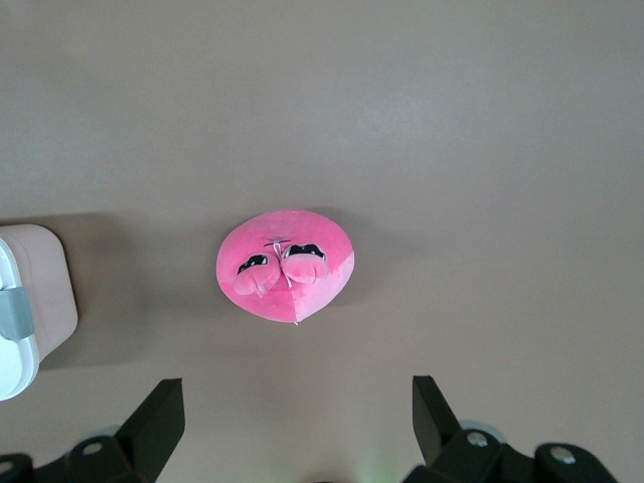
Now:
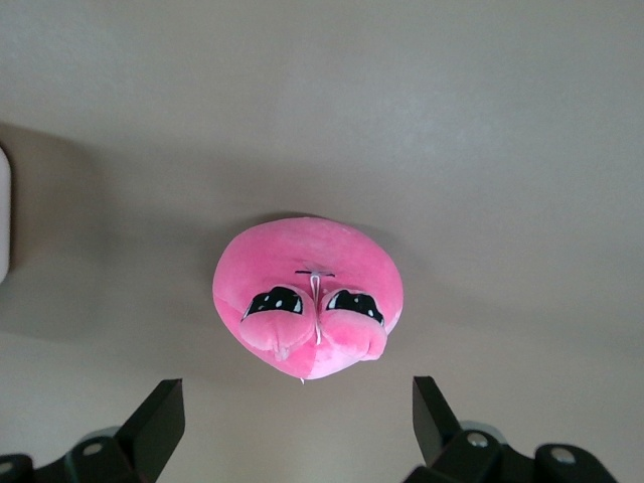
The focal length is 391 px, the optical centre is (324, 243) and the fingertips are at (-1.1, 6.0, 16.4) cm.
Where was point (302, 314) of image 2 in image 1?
[267, 264]
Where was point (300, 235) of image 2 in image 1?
[263, 223]
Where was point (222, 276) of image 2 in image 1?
[220, 266]
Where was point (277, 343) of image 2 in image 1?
[255, 284]
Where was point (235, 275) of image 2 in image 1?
[227, 261]
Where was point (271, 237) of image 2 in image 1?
[243, 230]
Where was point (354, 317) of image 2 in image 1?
[301, 256]
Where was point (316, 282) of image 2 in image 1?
[277, 247]
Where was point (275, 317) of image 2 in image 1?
[250, 270]
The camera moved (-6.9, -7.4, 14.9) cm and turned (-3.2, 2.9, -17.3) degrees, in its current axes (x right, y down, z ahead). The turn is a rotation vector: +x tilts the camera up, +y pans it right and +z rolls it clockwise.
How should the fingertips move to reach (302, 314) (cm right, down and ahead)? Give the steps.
In image 1: (267, 264)
Lens distortion: small
Corrected for the turn = (267, 264) rotated by (3.2, -2.9, 17.3) degrees = (247, 222)
Parallax in y = 222 - 314 = -92 px
Pixels from centre = 222 - 243 = -21 px
Depth = (focal length × move down - pixels from centre × move ahead) / parallax = (391 × (-7.4) - (-21) × 14.9) / (-92) = (-2893.4 - (-312.9)) / (-92) = -2580.5 / (-92) = 28.0 cm
Right of the camera = (x - centre x) × depth / focal length = (302 - 324) × 28.0 / 391 = -1.6 cm
Down from the camera = (y - centre y) × depth / focal length = (314 - 243) × 28.0 / 391 = 5.1 cm
Offset = (right, down, depth) - fingertips = (-1.6, 5.1, 28.0) - (-1.1, 6.0, 16.4) = (-0.5, -0.9, 11.6) cm
Between the fingers? no
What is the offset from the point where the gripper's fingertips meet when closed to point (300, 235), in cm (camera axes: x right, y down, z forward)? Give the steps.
In image 1: (263, 223)
Lens distortion: small
Corrected for the turn = (263, 223) rotated by (3.2, -2.9, 17.3) degrees = (255, 181)
Parallax in y = 181 - 235 = -54 px
Pixels from centre = 181 - 243 = -62 px
Depth = (focal length × move down - pixels from centre × move ahead) / parallax = (391 × (-7.4) - (-62) × 14.9) / (-54) = (-2893.4 - (-923.8)) / (-54) = -1969.6 / (-54) = 36.5 cm
Right of the camera = (x - centre x) × depth / focal length = (300 - 324) × 36.5 / 391 = -2.2 cm
Down from the camera = (y - centre y) × depth / focal length = (235 - 243) × 36.5 / 391 = -0.7 cm
Offset = (right, down, depth) - fingertips = (-2.2, -0.7, 36.5) - (-1.1, 6.0, 16.4) = (-1.1, -6.7, 20.1) cm
Between the fingers? no
